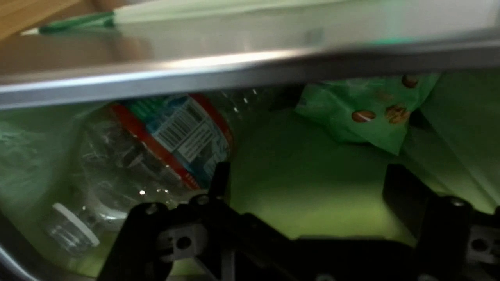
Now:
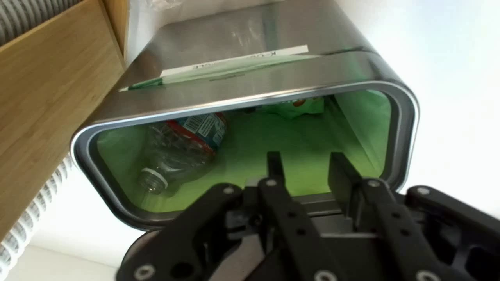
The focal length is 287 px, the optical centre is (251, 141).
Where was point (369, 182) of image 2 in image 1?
on the gripper
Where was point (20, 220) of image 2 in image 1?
out of view
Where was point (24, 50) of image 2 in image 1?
out of view
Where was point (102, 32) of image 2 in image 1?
out of view
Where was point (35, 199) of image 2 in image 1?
out of view
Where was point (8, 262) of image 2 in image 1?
out of view
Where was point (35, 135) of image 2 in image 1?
out of view
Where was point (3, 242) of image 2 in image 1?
out of view
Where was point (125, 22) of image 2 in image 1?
out of view
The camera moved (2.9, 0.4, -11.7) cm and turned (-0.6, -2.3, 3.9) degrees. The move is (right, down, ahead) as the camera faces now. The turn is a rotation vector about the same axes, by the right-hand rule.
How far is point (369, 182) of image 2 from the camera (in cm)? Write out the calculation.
Match in image 1: it moves with the camera, so can't triangulate
Estimated depth ≈ 12.7 cm
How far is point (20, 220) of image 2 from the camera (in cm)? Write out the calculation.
Match in image 1: out of view, so can't triangulate
Estimated depth ≈ 20.1 cm
